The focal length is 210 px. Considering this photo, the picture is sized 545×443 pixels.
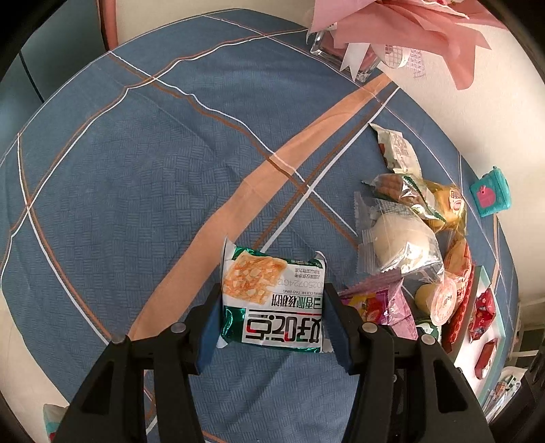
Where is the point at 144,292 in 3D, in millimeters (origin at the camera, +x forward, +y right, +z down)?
(120, -87, 40)

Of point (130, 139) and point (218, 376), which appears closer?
point (218, 376)

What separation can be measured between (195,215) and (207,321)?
8.4cm

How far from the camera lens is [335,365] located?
137 millimetres

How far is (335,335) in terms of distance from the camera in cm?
8.5

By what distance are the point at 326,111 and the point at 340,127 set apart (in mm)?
26

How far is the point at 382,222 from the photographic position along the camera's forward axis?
0.460ft

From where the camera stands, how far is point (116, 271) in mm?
117

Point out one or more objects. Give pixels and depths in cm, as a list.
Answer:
- green-and-white snack packet (269,286): 10.6 cm
- pink packet (378,303): 10.6 cm
- blue checked tablecloth (136,177): 13.6 cm

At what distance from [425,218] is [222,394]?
21.0cm

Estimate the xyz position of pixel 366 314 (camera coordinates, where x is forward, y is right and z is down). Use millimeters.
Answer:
(111, 57, 49)

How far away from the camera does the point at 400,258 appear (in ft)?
0.416

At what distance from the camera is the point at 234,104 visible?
175 mm

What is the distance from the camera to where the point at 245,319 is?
10.0 cm

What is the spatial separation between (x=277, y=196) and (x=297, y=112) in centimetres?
10.5

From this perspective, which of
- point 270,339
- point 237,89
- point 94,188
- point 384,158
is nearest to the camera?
point 270,339

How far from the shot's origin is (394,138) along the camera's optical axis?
19.7 cm

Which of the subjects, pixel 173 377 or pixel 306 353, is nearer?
pixel 173 377
